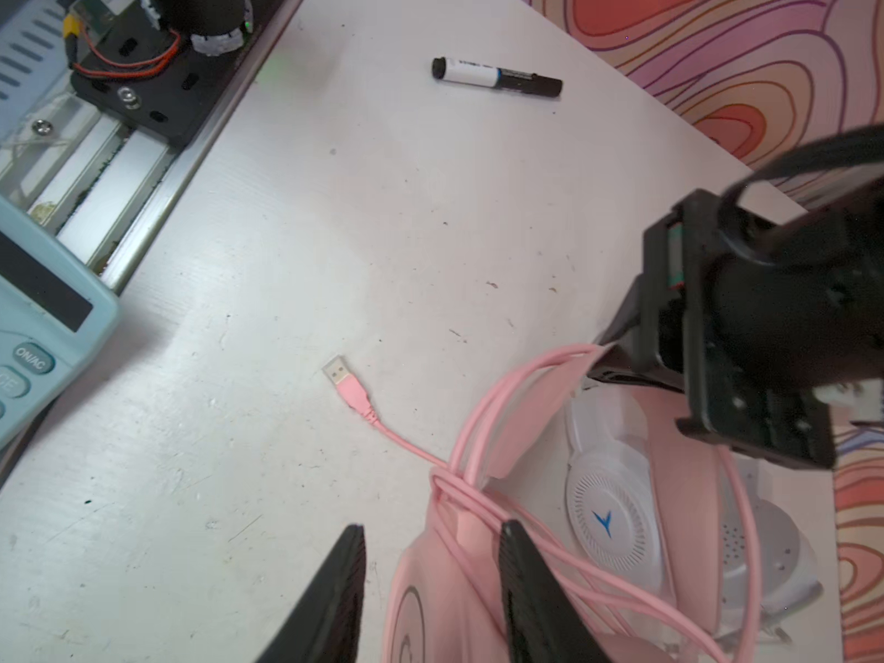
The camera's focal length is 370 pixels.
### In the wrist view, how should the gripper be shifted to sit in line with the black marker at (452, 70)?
2.3 cm to the right and 13.4 cm up

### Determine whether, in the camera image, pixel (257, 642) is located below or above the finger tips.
below

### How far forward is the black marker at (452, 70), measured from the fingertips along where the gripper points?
about 34.8 cm

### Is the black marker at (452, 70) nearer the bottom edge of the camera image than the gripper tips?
no

